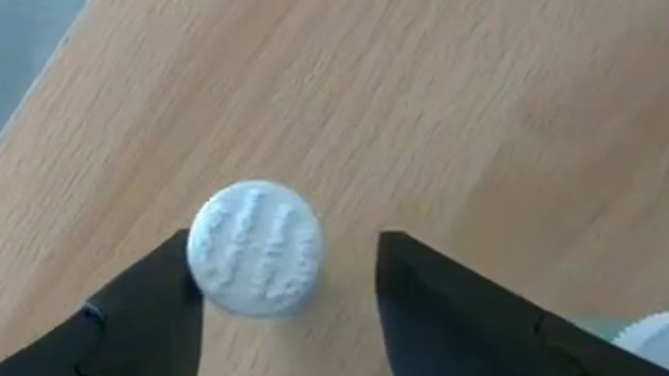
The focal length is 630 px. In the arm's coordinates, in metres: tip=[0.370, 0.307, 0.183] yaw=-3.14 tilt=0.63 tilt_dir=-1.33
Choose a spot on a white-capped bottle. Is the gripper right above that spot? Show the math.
White-capped bottle: at (256, 249)
Spot straight below the gripper: (302, 262)
Error right in the image ≈ -0.003 m
Error up in the image ≈ -0.001 m
Image right, in the arm's axes = (cos(yaw), sin(yaw)) = (cos(-3.14), sin(-3.14)) = (-1.000, -0.002)
Image up, in the arm's axes = (-sin(yaw), cos(yaw)) = (0.002, -1.000)
Move = error right * image right + error up * image up = -0.003 * (-1.000, -0.002) + (-0.001) * (0.002, -1.000) = (0.003, 0.001) m
Goal = tip + move = (0.370, 0.307) + (0.003, 0.001) = (0.373, 0.308) m
Distance to move = sqrt(0.003^2 + 0.001^2) = 0.003 m
Lined up (within 0.02 m)? 0.003 < 0.02, so yes
